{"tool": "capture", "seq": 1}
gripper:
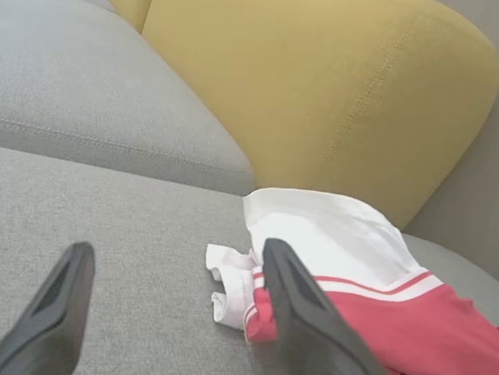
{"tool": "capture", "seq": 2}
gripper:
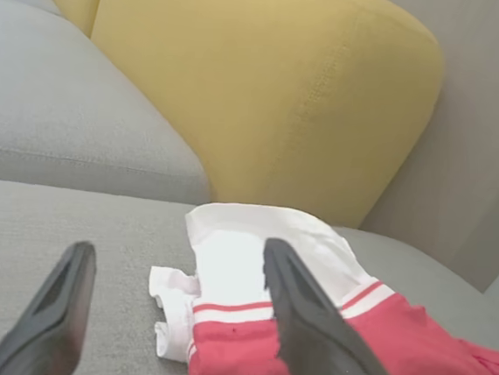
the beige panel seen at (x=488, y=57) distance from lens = 798 mm
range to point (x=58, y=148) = 542 mm
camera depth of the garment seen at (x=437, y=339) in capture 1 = 276 mm
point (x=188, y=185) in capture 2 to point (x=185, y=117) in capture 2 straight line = 251 mm
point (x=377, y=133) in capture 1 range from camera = 715 mm
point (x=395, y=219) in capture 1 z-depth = 866 mm
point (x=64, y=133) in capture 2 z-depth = 564 mm
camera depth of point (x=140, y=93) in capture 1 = 715 mm
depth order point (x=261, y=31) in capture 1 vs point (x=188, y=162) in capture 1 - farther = point (x=261, y=31) in capture 1
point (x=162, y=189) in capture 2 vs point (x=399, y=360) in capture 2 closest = point (x=399, y=360) in capture 2
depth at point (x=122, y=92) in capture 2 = 834 mm
